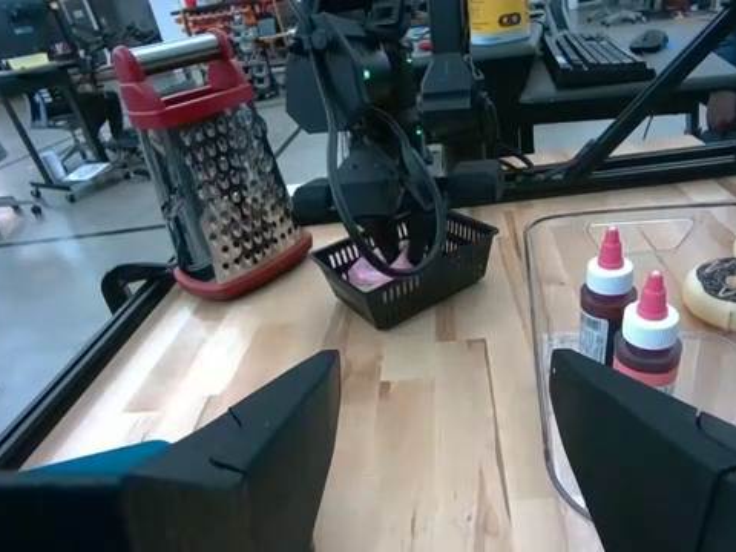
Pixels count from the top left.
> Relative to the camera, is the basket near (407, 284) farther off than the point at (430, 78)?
No.
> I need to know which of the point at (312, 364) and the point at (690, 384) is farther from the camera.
The point at (690, 384).
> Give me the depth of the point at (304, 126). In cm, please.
36.6 cm.
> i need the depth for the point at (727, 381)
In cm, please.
32.5 cm.
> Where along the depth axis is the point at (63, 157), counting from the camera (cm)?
405.4 cm.
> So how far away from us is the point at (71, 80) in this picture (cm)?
369.8 cm.
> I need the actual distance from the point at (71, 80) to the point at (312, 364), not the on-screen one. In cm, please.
440.7 cm.
